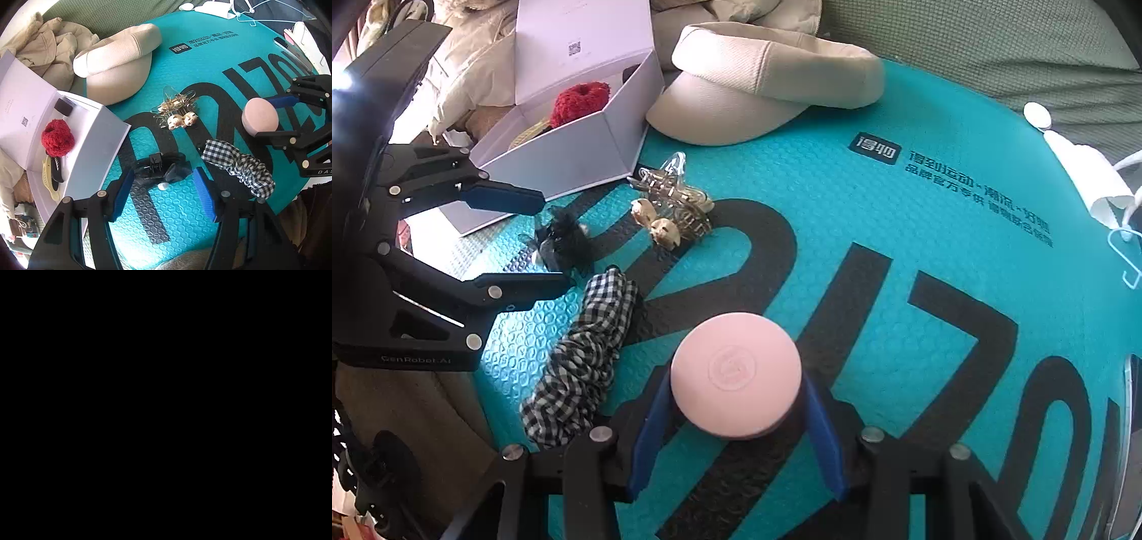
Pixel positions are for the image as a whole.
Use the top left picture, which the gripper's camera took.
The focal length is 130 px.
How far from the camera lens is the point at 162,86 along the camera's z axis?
0.193 m

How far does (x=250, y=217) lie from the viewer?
5.6 cm

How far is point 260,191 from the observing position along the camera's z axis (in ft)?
0.282

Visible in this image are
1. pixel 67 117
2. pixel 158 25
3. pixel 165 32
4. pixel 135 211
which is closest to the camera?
pixel 135 211

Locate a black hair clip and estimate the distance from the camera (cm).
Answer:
(159,166), 11.9 cm

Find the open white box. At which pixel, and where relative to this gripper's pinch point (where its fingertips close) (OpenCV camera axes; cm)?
(93, 145), offset (-8.0, -2.3, 0.1)

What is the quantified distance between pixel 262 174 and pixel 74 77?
498 mm

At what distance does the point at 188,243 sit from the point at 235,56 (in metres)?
0.301

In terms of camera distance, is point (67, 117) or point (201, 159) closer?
point (201, 159)

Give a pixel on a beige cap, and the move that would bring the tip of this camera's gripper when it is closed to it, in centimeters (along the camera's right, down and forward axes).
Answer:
[116, 62], offset (-7.2, -14.5, 3.3)

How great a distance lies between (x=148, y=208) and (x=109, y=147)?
9.0cm

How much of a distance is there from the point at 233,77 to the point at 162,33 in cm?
24.3

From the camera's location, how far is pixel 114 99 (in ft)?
0.629

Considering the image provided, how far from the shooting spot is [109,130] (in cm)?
14.6

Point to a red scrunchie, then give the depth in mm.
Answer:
(57,138), 164 mm

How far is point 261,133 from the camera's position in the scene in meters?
0.109

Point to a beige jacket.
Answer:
[49, 48]

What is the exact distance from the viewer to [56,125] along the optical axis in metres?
0.176

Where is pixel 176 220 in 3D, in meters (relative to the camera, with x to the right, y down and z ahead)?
(0.014, 0.094, 0.120)

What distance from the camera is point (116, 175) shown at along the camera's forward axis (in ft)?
0.516

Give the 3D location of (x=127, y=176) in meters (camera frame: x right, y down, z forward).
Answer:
(-0.030, 0.034, 0.100)

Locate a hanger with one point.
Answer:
[249, 18]

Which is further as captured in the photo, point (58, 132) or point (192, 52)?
point (192, 52)
